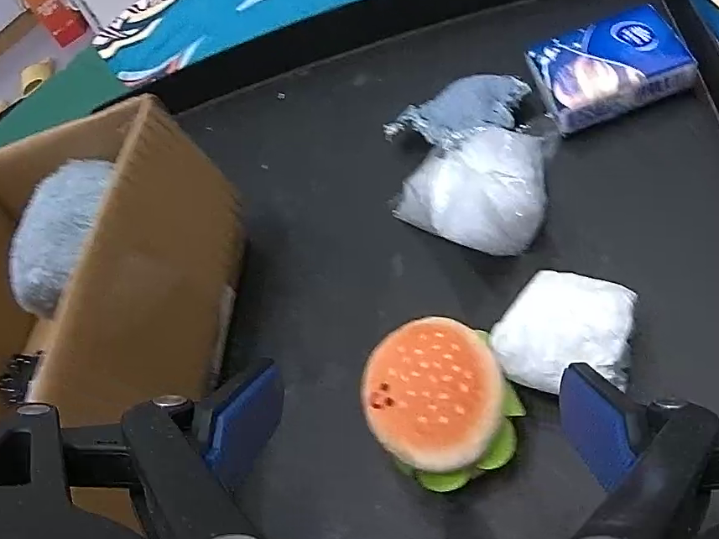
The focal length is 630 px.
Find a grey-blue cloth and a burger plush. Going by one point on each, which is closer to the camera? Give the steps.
Grey-blue cloth: at (461, 107), depth ≈ 28.2 cm
Burger plush: at (439, 404), depth ≈ 19.4 cm
Comparison: 19.4 < 28.2
Closer to the camera: burger plush
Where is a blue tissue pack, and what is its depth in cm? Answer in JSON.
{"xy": [612, 65], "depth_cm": 26.8}
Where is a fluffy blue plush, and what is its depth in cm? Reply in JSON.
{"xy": [54, 227], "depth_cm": 23.9}
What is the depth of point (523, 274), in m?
0.248
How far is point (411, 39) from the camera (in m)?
0.369
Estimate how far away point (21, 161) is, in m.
0.276
